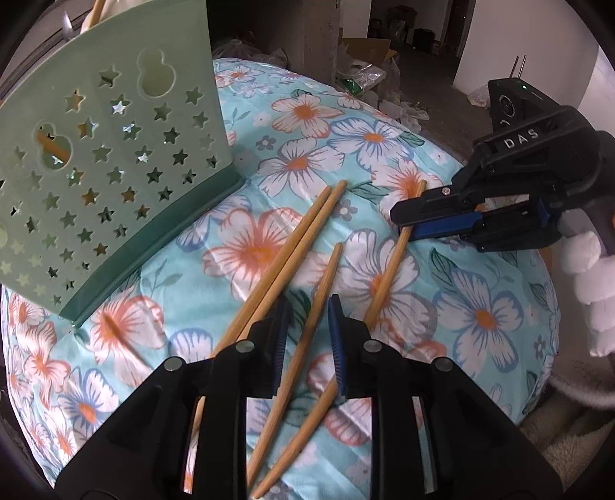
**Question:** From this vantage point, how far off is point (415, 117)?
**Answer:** 47.0 in

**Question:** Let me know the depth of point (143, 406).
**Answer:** 1.8 in

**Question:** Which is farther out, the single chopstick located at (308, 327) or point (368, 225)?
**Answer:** point (368, 225)

